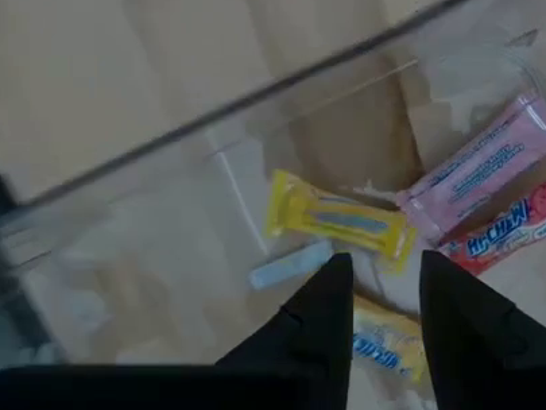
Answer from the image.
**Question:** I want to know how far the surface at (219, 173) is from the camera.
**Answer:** about 0.186 metres

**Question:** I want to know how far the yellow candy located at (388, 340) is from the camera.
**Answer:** about 0.176 metres

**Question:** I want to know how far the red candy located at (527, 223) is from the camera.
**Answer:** about 0.148 metres

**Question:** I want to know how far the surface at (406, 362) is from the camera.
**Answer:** about 0.181 metres

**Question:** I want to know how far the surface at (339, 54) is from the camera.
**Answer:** about 0.161 metres

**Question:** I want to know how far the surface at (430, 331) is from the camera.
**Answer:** about 0.088 metres

